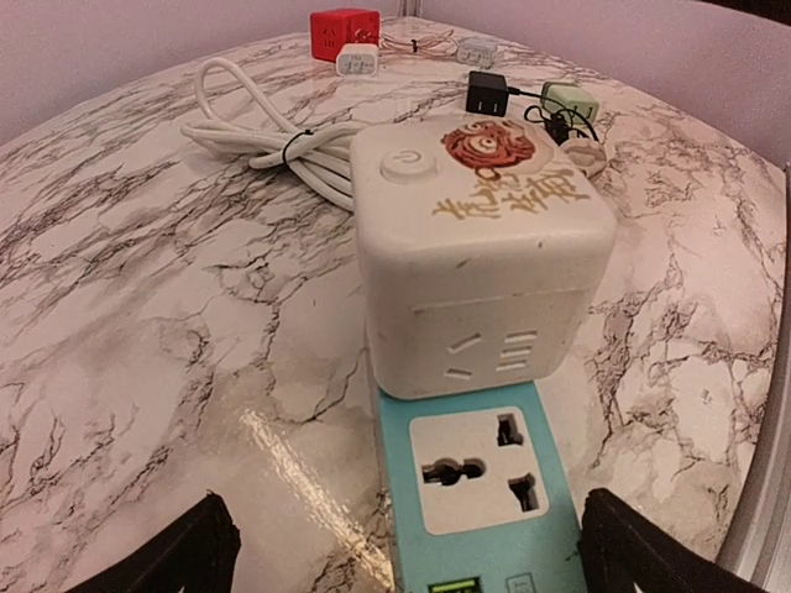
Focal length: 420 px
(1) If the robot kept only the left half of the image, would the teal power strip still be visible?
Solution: No.
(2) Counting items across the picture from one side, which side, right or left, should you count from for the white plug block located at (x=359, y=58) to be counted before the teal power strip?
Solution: Left.
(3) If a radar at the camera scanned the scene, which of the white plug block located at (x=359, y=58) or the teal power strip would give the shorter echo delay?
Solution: The teal power strip.
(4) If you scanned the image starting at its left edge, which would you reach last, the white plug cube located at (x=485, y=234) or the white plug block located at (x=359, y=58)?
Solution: The white plug cube.
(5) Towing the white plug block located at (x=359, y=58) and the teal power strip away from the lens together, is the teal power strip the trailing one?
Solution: Yes.
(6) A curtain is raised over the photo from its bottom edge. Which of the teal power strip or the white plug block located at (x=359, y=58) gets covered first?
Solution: The teal power strip.
